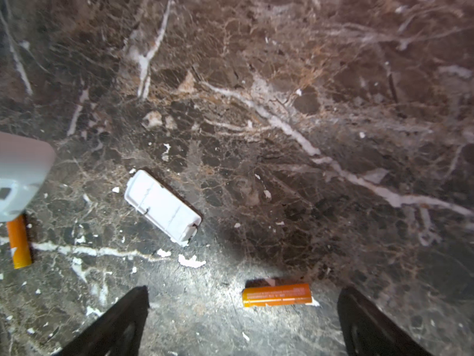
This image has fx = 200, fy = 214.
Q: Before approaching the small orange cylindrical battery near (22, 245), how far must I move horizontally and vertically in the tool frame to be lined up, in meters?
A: left by 0.184 meters, down by 0.031 meters
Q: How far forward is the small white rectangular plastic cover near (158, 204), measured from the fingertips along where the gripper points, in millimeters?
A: 64 millimeters
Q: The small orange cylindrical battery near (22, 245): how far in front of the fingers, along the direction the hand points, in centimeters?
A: 6.9 centimeters
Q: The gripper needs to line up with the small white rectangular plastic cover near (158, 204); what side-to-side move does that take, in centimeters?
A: left by 6.0 centimeters
